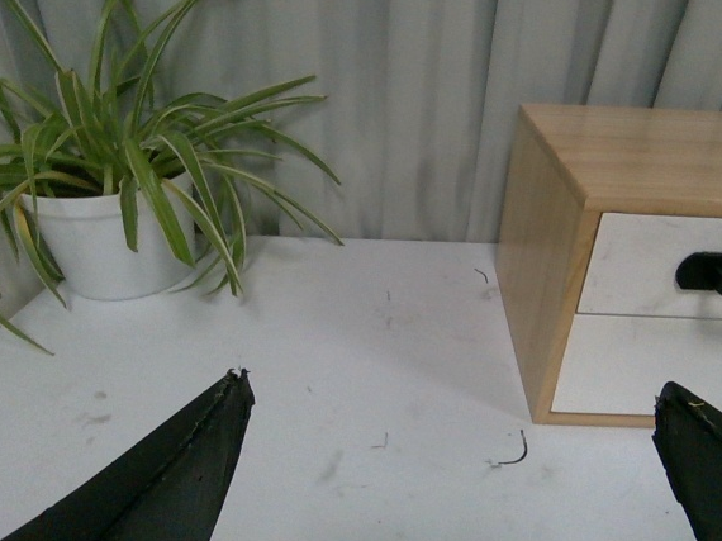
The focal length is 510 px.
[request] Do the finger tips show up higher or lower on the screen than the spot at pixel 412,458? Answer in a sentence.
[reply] In the photo, the finger tips appear higher than the spot at pixel 412,458.
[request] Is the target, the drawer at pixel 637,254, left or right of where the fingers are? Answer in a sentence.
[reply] Relative to the gripper, the drawer at pixel 637,254 is on the right.
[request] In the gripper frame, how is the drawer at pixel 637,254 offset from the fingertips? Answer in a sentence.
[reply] In the end effector's own frame, reaching the drawer at pixel 637,254 takes a move of 15.2 centimeters to the right, 9.0 centimeters down and 22.2 centimeters forward.
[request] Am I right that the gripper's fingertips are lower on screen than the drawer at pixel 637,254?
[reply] Yes.
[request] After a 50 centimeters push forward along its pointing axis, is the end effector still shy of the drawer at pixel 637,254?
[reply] no
